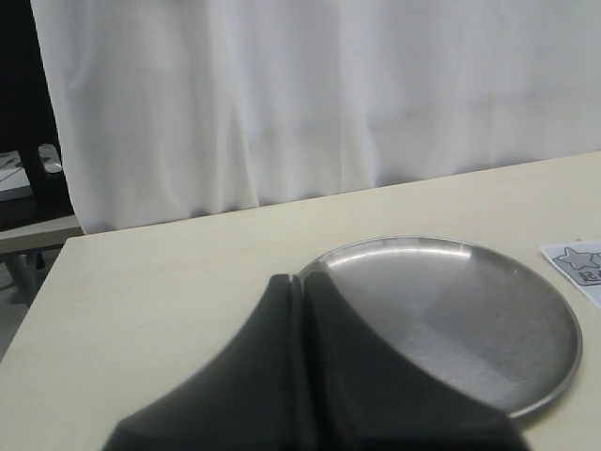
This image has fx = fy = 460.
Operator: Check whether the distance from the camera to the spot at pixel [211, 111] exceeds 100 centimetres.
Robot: No
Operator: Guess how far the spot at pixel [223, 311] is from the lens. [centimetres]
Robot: It's roughly 47.0 centimetres from the lens.
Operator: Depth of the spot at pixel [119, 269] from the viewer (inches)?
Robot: The camera is 22.3 inches from the spot at pixel [119, 269].
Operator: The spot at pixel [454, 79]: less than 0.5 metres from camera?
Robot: No
